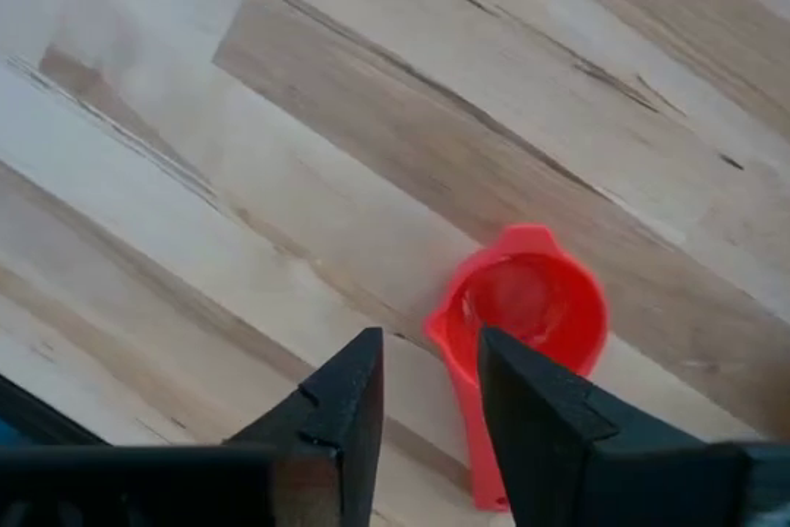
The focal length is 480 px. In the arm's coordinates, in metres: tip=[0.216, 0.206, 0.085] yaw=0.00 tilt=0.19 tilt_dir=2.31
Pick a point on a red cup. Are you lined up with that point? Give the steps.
Red cup: at (525, 316)
Where the gripper would land: (445, 260)
Gap right in the picture ≈ 0.034 m
Gap up in the picture ≈ -0.022 m
Picture right, in the arm's axes = (cos(yaw), sin(yaw)) = (cos(0.00), sin(0.00)) = (1.000, 0.000)
Picture up, in the arm's axes = (-sin(yaw), cos(yaw)) = (0.000, 1.000)
Move = gap right × picture right + gap up × picture up = 0.034 × (1.000, 0.000) + (-0.022) × (0.000, 1.000) = (0.034, -0.022) m
Goal = tip + move = (0.216, 0.206) + (0.034, -0.022) = (0.250, 0.184) m
Distance to move = √(0.034² + (-0.022)²) = 0.040 m
Lined up (within 0.02 m)? 0.040 ≥ 0.02, so no
